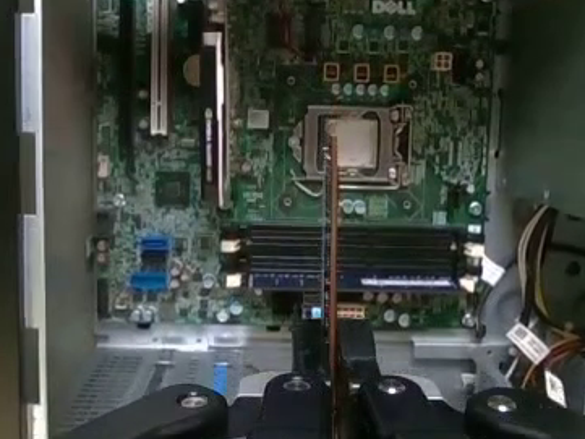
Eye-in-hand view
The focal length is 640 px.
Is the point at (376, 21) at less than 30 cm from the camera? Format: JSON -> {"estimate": false}
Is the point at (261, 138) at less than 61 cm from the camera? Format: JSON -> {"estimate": true}
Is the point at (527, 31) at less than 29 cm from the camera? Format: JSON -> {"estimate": false}
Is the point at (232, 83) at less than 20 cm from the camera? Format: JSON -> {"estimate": false}
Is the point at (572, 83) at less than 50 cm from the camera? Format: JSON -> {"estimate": true}
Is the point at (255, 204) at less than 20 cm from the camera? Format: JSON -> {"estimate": false}
